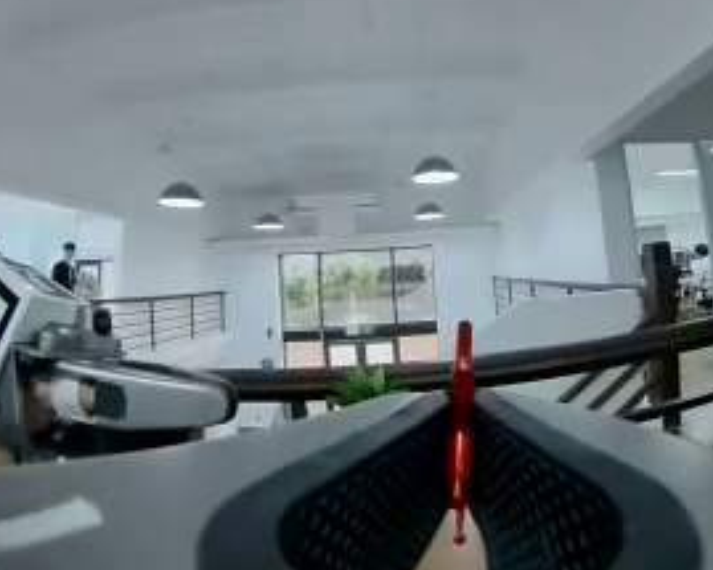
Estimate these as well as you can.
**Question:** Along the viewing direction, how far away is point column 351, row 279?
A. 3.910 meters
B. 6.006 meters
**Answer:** B

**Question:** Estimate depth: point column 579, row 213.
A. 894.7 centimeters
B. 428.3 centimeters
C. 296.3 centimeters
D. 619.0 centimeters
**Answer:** C

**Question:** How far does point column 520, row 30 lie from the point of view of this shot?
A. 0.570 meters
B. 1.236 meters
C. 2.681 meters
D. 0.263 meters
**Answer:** C

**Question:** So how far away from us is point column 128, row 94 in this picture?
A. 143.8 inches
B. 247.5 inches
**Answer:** A

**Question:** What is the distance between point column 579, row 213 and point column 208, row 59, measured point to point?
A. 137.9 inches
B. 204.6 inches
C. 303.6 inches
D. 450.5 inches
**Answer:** A

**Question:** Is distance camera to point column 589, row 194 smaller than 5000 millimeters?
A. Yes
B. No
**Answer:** A

